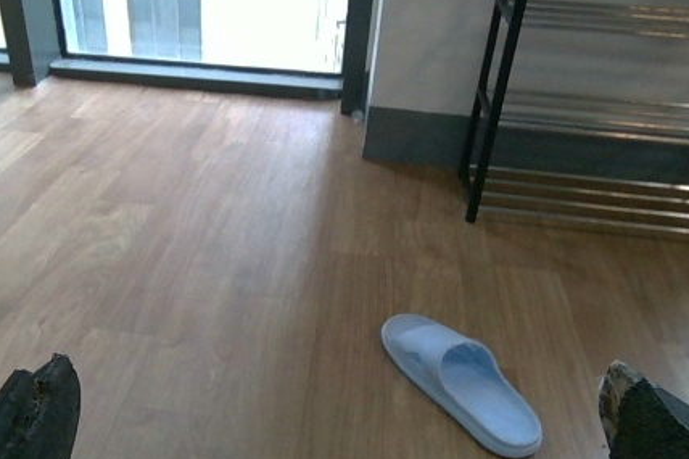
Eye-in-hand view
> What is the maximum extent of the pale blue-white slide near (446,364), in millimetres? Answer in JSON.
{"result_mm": 239}
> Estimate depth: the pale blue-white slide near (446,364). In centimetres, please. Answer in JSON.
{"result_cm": 77.9}
